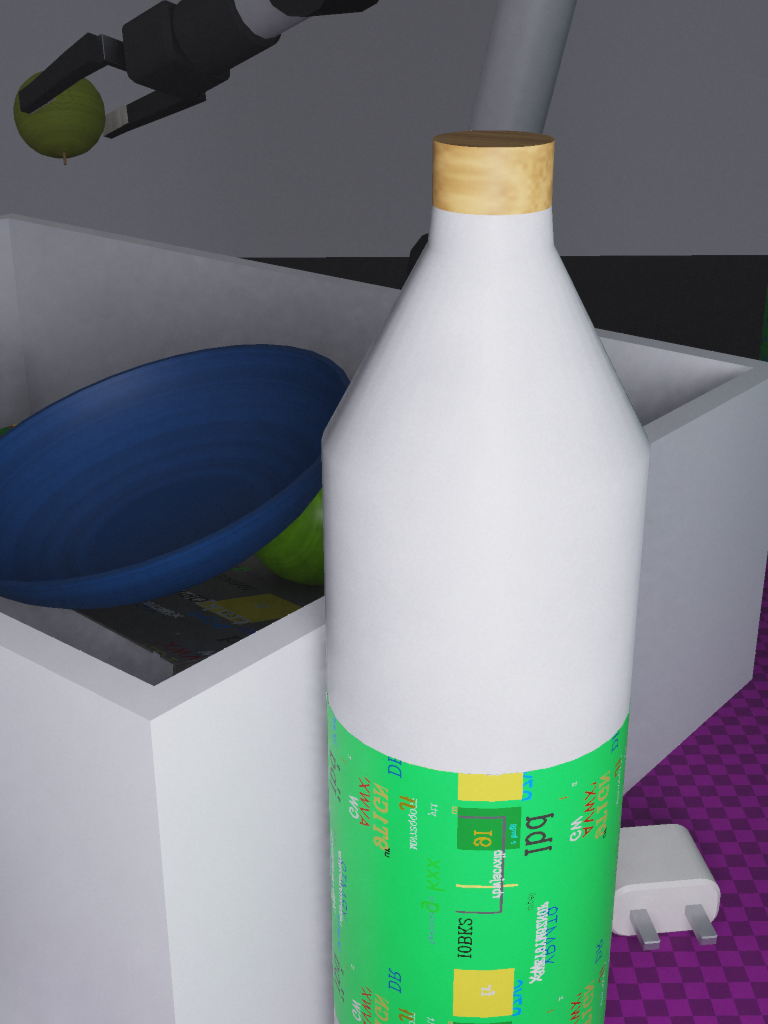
Question: How far into the scene is the bottle seen at (480, 621), counting from the camera, in inches?
Answer: 13.2 inches

Question: Give an estimate of the distance between the bottle seen at (480, 621) and the bowl seen at (162, 474). Use inches.
Answer: 12.7 inches

Question: What's the distance from my viewpoint to the bowl seen at (162, 474), in inches?
Answer: 24.8 inches

Question: Straight-line distance, the point at (288, 528) to the plug seen at (663, 886), in inches?
Answer: 8.6 inches

